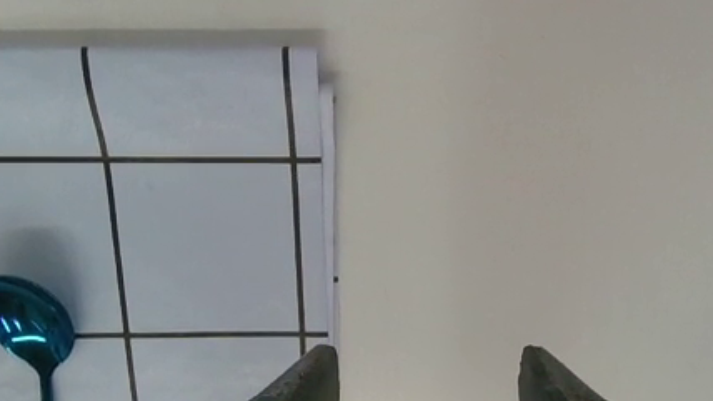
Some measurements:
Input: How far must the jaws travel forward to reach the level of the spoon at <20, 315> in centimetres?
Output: Approx. 8.2 centimeters.
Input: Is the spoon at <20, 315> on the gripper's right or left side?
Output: Left.
